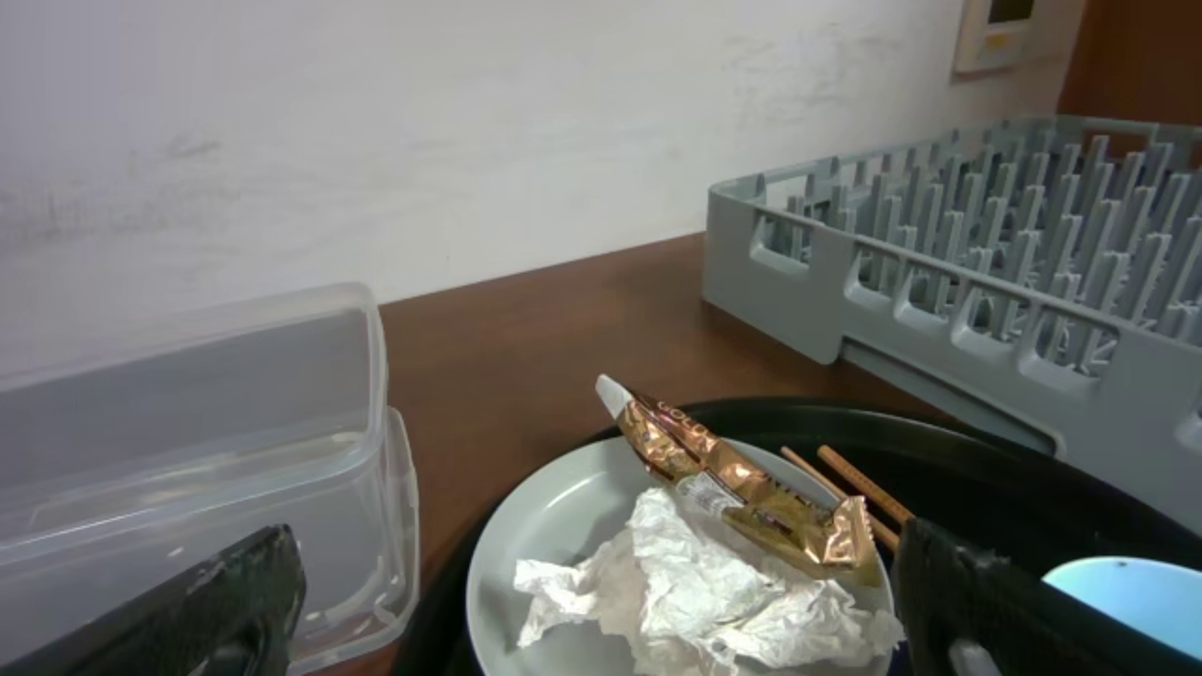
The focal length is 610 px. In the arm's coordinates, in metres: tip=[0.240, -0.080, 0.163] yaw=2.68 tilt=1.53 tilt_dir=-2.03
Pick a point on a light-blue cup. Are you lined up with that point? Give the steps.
Light-blue cup: at (1146, 592)
Spot straight below the gripper: below the picture
Gap right in the picture ≈ 0.165 m
Gap up in the picture ≈ 0.061 m
Picture right, in the arm's axes = (cos(yaw), sin(yaw)) = (cos(2.68), sin(2.68)) = (-0.895, 0.445)
Picture up, in the arm's axes = (-sin(yaw), cos(yaw)) = (-0.445, -0.895)
Move = gap right * picture right + gap up * picture up = 0.165 * (-0.895, 0.445) + 0.061 * (-0.445, -0.895) = (-0.175, 0.019) m
New position = tip + move = (0.240, -0.080) + (-0.175, 0.019) = (0.065, -0.061) m
Length of the move = sqrt((-0.175)^2 + 0.019^2) = 0.176 m
Lined up (within 0.02 m)? 0.176 >= 0.02, so no
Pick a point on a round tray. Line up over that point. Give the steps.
Round tray: at (990, 489)
Spot straight below the gripper: below the picture
Gap right in the picture ≈ 0.203 m
Gap up in the picture ≈ 0.186 m
Picture right, in the arm's axes = (cos(yaw), sin(yaw)) = (cos(2.68), sin(2.68)) = (-0.895, 0.445)
Picture up, in the arm's axes = (-sin(yaw), cos(yaw)) = (-0.445, -0.895)
Move = gap right * picture right + gap up * picture up = 0.203 * (-0.895, 0.445) + 0.186 * (-0.445, -0.895) = (-0.264, -0.076) m
New position = tip + move = (0.240, -0.080) + (-0.264, -0.076) = (-0.024, -0.156) m
Length of the move = sqrt((-0.264)^2 + (-0.076)^2) = 0.275 m
Already lined up (within 0.02 m)? 0.275 >= 0.02, so no
